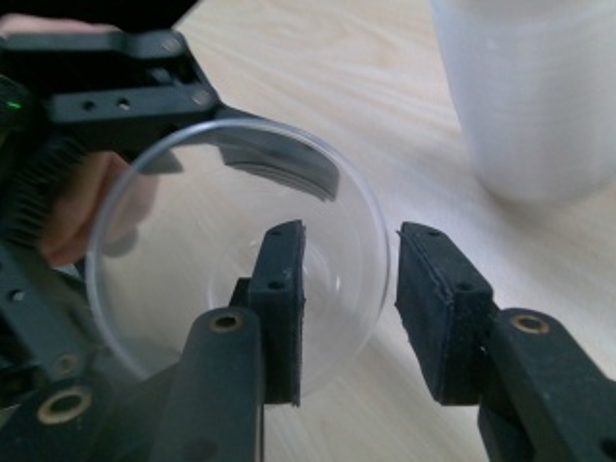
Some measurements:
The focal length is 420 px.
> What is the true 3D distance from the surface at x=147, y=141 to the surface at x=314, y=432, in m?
0.14 m.
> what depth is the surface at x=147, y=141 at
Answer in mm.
128 mm.
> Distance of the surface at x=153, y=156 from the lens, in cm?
12 cm.
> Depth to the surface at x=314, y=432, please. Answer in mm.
180 mm.
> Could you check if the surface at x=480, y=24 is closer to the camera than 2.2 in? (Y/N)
N.
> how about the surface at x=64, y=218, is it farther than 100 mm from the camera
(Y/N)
Y.
